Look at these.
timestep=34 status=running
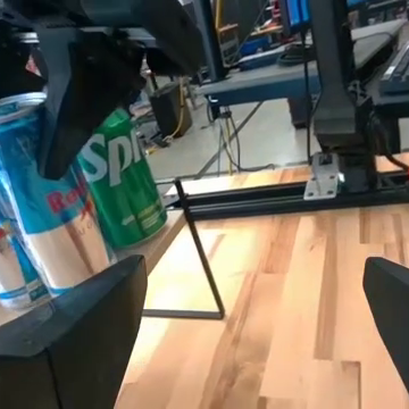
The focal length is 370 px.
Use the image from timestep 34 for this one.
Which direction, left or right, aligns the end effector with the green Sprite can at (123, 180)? Left
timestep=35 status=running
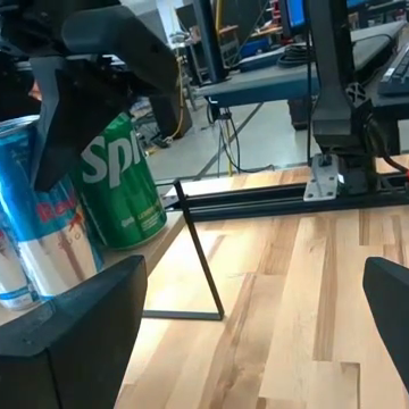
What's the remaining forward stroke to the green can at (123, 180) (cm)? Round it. 19 centimeters
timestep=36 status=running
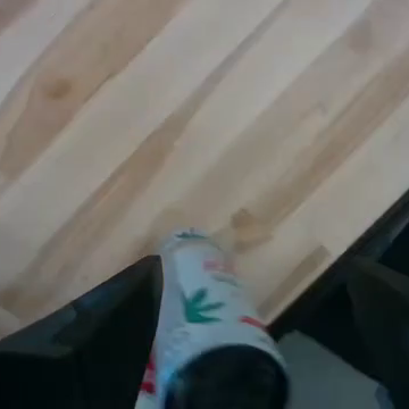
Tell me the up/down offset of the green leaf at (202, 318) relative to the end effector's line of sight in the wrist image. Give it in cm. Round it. 5 centimeters down
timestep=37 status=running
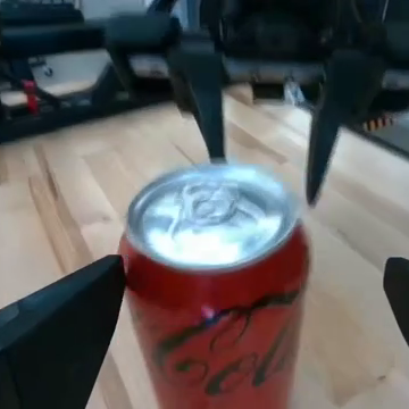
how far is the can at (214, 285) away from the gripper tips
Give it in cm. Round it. 2 centimeters
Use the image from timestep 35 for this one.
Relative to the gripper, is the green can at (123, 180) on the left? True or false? True
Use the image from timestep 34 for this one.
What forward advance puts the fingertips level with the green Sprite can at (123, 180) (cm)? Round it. 19 centimeters
